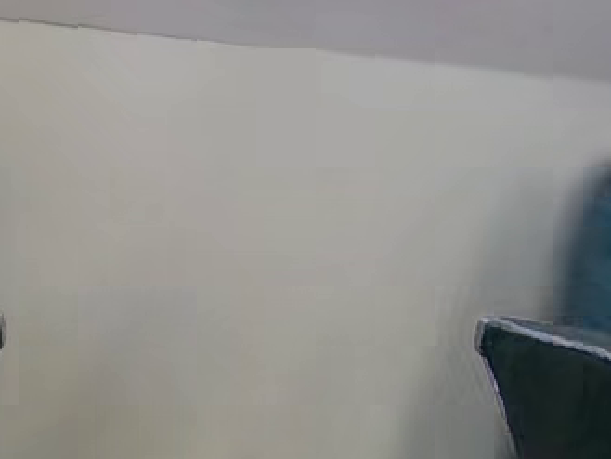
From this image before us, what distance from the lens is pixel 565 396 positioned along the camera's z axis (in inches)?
3.41

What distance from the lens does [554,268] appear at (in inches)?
9.67

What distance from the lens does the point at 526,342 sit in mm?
95

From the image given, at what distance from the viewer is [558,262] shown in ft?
0.817
